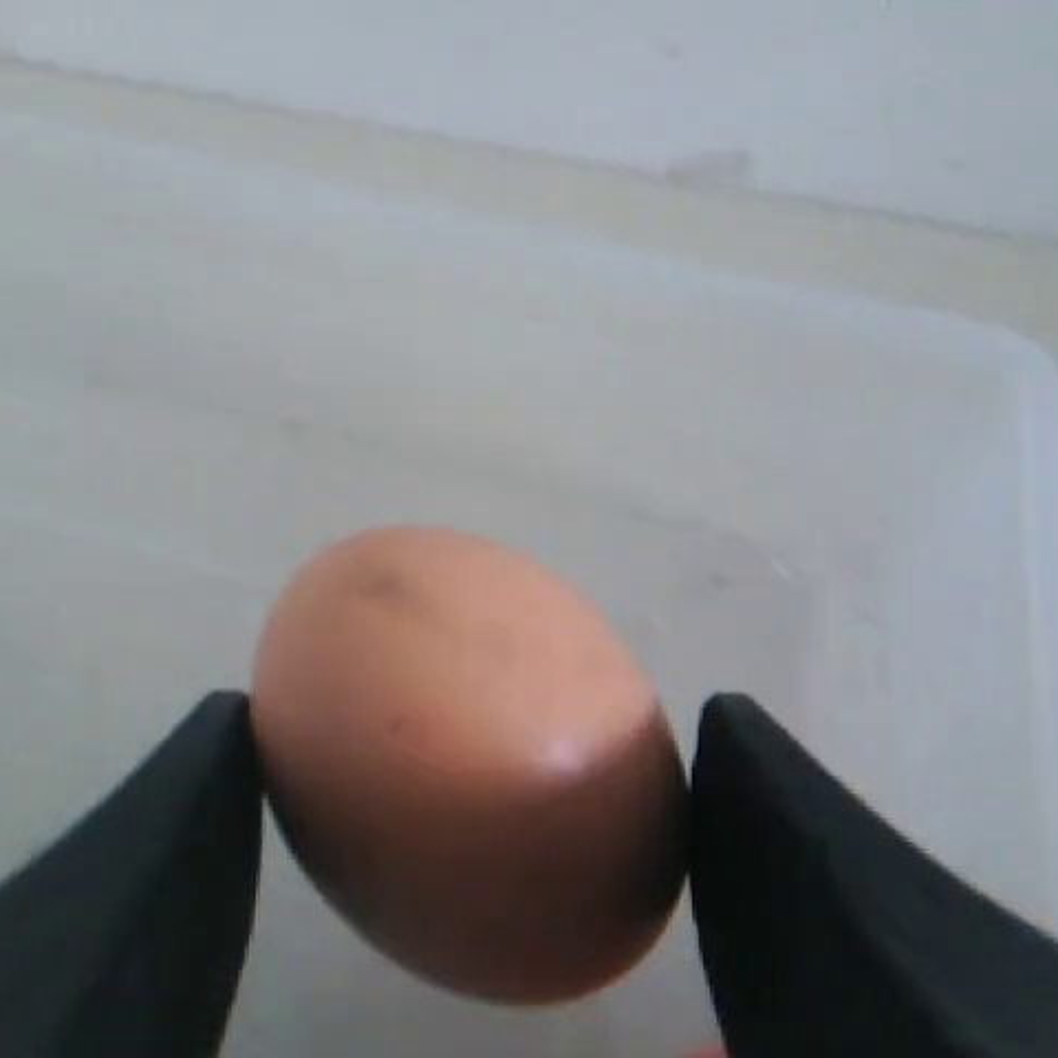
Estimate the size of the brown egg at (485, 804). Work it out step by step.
Physical size ≈ 4.8 cm
Endpoints: (373, 531), (565, 998)
Apparent size = √((565 - 373)² + (998 - 531)²) = 505 px
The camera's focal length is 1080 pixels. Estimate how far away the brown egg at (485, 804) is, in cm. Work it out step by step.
Depth = focal length · physical size / apparent size = 1080 · 4.8 / 505 = 10.3 cm
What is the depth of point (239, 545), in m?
0.213
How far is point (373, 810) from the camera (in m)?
0.097
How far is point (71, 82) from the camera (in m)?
0.293
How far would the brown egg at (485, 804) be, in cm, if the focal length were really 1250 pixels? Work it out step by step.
Depth = focal length · physical size / apparent size = 1250 · 4.8 / 505 = 11.9 cm
